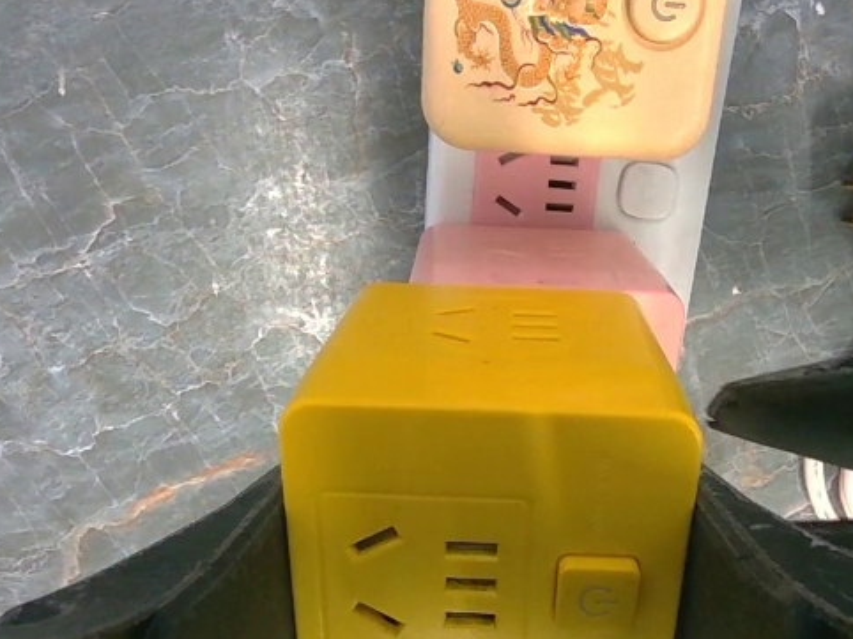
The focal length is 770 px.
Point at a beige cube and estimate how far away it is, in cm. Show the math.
Position in the image: (576, 34)
Edges: (425, 48), (721, 48)
Size in the image = 721 − 425 = 296 px
True size ≈ 5.5 cm
Depth = focal length × true size / size in the image = 770 × 5.5 / 296 = 14.3 cm
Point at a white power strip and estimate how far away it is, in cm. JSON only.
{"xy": [646, 193], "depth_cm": 21.1}
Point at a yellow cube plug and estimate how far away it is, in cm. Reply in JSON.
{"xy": [487, 540], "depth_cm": 11.0}
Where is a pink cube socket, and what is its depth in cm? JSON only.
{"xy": [540, 262], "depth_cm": 17.8}
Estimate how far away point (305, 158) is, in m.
0.234
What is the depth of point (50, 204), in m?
0.233
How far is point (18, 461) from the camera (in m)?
0.266
